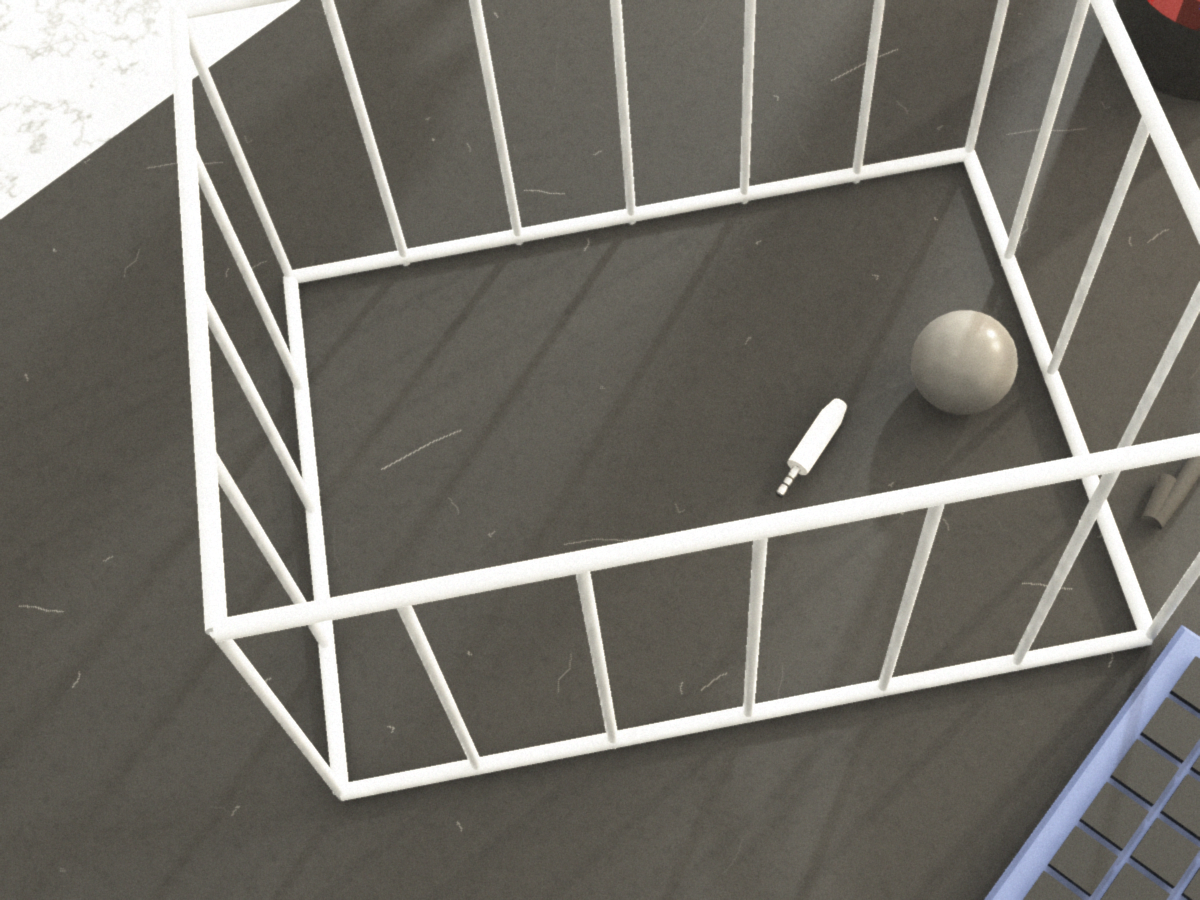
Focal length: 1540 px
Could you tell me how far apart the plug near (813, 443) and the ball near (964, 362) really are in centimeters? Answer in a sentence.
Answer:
In the real scene, the plug near (813, 443) and the ball near (964, 362) are separated by 6.4 centimetres, point to point.
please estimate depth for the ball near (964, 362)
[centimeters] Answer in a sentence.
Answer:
The distance between the lens and the ball near (964, 362) is 56.9 centimetres.
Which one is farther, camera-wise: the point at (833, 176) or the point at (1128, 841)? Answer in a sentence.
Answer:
As for the point at (833, 176) and the point at (1128, 841), the farther away is the point at (833, 176).
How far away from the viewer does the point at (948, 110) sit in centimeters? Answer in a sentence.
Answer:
In this image, the depth of the point at (948, 110) is roughly 67.1 centimetres.
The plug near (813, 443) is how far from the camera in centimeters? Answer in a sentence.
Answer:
The distance from the camera to the plug near (813, 443) is 58.8 centimetres.
